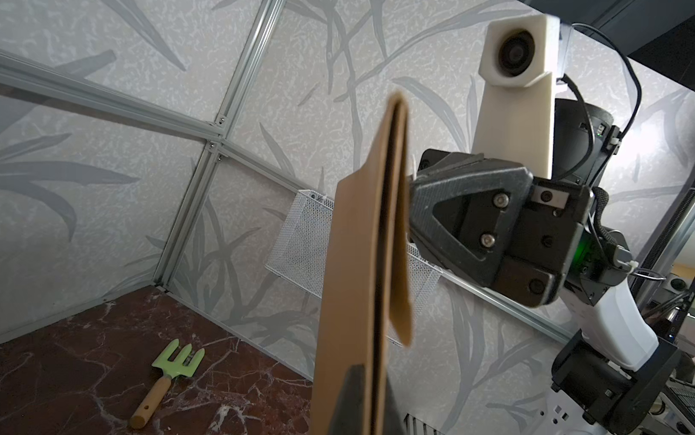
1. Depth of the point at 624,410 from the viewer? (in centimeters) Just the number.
33.2
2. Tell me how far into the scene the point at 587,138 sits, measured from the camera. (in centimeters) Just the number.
19.7
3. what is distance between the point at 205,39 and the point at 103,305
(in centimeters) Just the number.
54.7
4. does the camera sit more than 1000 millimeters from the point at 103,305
no
